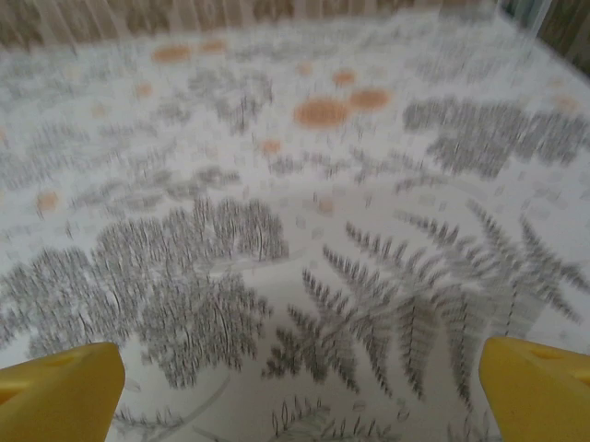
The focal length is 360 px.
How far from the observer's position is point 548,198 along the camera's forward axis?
0.20 m

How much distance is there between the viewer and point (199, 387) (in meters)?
0.15

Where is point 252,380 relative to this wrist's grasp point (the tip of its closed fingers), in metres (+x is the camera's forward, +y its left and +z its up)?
(0.056, 0.020, -0.031)

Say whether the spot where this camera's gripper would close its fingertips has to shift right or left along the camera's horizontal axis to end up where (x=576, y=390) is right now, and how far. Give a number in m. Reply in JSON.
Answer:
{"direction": "right", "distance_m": 0.049}

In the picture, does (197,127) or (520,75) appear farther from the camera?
(520,75)

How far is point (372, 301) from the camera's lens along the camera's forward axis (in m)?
0.17

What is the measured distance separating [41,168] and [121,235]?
0.322 feet

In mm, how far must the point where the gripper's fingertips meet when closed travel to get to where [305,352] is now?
67

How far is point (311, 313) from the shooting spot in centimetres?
16.8

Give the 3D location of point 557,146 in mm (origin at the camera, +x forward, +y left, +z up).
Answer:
(233, -170, 48)

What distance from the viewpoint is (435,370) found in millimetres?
148

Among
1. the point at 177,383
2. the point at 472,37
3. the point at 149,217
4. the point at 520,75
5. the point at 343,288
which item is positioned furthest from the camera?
the point at 472,37

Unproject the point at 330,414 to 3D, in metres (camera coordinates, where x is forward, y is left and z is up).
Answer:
(0.140, -0.013, -0.076)

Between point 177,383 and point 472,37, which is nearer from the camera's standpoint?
point 177,383

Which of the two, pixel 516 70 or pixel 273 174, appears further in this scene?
pixel 516 70

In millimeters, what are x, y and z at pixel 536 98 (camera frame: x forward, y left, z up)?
(269, -180, 92)

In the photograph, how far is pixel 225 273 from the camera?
184 mm

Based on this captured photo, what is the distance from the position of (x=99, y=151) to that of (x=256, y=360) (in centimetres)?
19.4

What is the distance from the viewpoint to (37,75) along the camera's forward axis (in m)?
0.34

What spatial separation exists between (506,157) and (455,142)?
0.107ft

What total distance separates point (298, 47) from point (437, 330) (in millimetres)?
291

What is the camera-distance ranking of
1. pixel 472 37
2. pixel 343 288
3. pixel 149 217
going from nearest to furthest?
pixel 343 288
pixel 149 217
pixel 472 37

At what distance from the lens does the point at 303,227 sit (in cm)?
20.1

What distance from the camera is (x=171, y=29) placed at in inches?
16.08

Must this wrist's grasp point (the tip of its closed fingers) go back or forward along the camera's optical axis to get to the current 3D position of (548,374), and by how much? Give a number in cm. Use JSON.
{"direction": "back", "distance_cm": 2.3}

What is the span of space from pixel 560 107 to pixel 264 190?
0.23 meters

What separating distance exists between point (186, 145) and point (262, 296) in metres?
0.13
